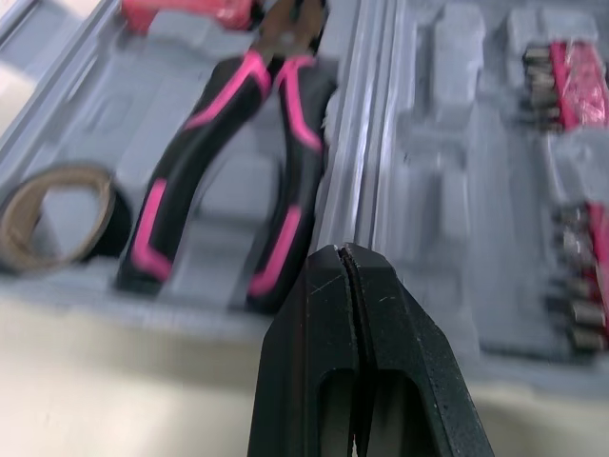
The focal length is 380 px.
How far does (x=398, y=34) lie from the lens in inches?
6.24

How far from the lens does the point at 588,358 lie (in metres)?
0.100

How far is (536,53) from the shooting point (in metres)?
0.155

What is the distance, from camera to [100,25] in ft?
0.546

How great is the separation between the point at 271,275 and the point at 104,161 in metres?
0.087

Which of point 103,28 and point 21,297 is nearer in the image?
point 21,297

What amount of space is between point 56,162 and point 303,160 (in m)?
0.098

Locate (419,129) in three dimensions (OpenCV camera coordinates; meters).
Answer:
(0.043, -0.038, 0.142)

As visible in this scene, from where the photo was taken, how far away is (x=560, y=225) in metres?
0.122

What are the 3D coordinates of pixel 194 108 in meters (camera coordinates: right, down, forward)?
(-0.043, -0.047, 0.145)

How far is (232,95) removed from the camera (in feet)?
0.466

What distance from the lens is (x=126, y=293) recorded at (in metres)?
0.113

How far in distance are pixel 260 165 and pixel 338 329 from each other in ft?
0.299

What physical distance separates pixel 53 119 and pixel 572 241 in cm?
19.5

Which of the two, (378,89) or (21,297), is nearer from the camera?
(21,297)

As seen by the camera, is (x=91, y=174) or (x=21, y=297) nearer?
(x=21, y=297)

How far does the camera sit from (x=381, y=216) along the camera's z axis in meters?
0.122
